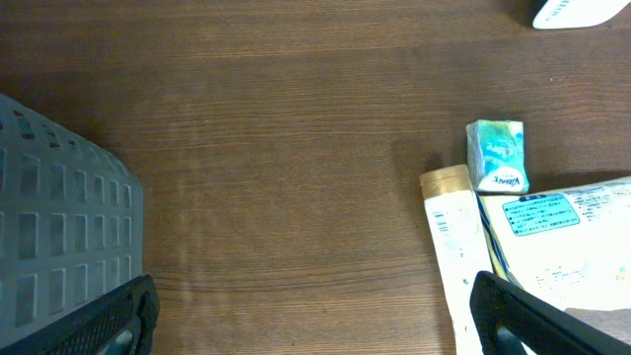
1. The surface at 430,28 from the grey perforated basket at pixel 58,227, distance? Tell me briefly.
I get 41.2 cm.
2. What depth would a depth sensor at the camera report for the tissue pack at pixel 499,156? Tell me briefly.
About 32.0 cm from the camera.
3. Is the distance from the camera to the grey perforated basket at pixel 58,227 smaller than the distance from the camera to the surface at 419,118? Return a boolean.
True
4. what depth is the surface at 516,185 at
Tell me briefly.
That's 32.0 cm.
